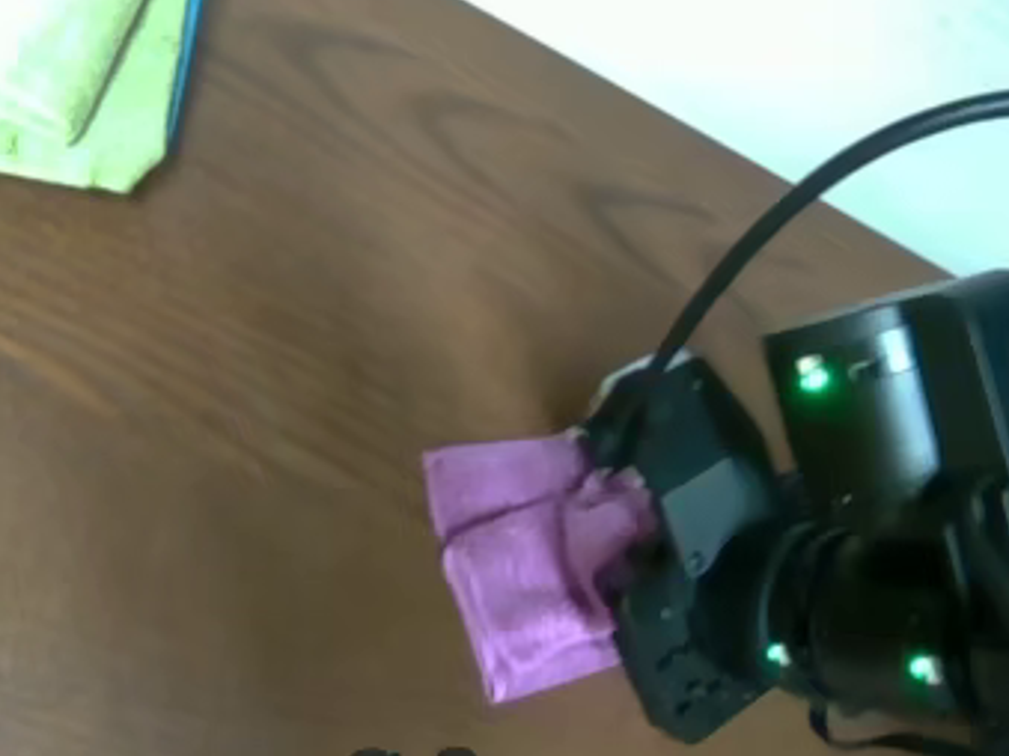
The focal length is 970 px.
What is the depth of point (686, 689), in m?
0.348
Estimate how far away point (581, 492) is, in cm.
47.1
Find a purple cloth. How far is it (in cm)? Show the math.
Position in the image: (540, 522)
Edges: (526, 442), (579, 677)
Size in pixels = √((579 − 526)² + (677 − 442)²) = 241 px
Real size ≈ 12.2 cm
Depth = focal length × real size ÷ size in pixels = 970 × 12.2 ÷ 241 = 49.1 cm
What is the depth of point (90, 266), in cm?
45.3
